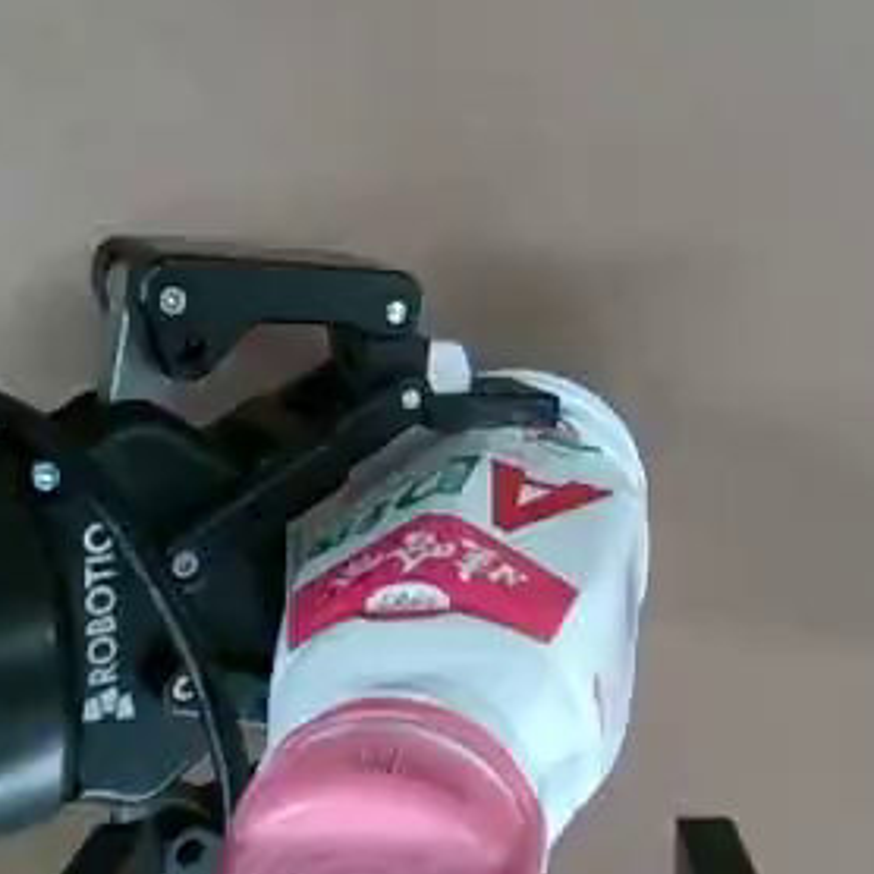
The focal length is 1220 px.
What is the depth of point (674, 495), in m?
0.333
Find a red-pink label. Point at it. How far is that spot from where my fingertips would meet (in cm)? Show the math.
Where the fingertips would meet: pixel (424, 853), depth ≈ 15.6 cm
Red-pink label: pixel (435, 564), depth ≈ 19.8 cm
Ahead = object depth - fingertip depth = 19.8 - 15.6 = 4.2 cm
Right of the fingertips ≈ -0.1 cm
Down from the fingertips ≈ -3.2 cm
Distance = √(ahead² + right² + down²) = √(4.2² + (-0.1)² + (-3.2)²) = 5.3 cm
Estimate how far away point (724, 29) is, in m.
0.306
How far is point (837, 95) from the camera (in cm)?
30.7
